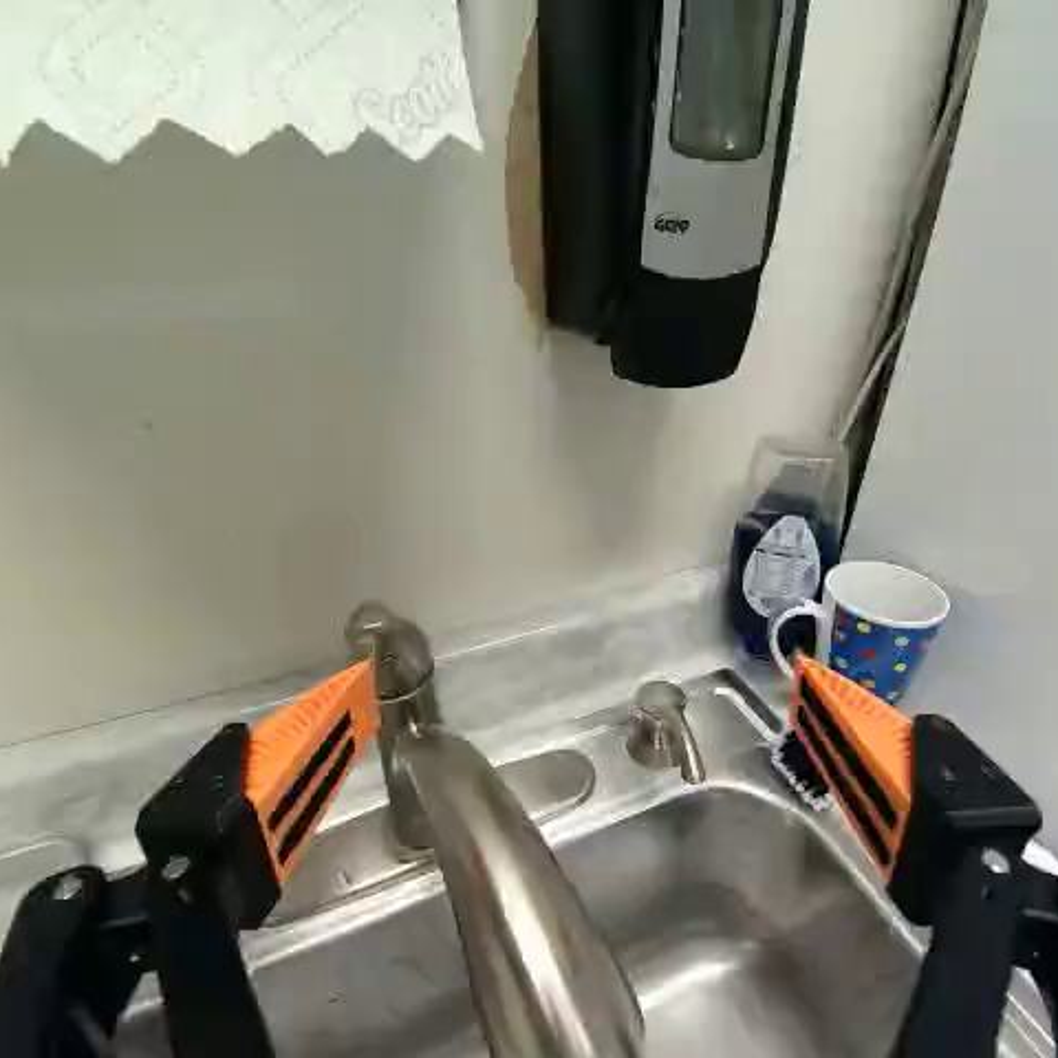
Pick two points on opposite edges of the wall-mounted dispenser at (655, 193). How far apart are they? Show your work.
Actual span ≈ 13.3 cm
Edge pixels: (543, 193), (779, 193)
Span in pixels = 779 − 543 = 236 px
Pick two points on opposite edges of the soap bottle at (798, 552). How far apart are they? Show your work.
Actual span ≈ 9.0 cm
Edge pixels: (733, 544), (838, 557)
Span in pixels = √((838 − 733)² + (557 − 544)²) = 106 px
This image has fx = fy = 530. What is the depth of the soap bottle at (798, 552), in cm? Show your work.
Depth = focal length × actual span ÷ span in pixels = 530 × 9.0 ÷ 106 = 45.0 cm
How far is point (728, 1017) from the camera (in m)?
0.455
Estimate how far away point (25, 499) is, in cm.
29.0
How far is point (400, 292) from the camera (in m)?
0.319
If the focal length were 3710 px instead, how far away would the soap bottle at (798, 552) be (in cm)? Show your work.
Depth = focal length × actual span ÷ span in pixels = 3710 × 9.0 ÷ 106 = 315.0 cm
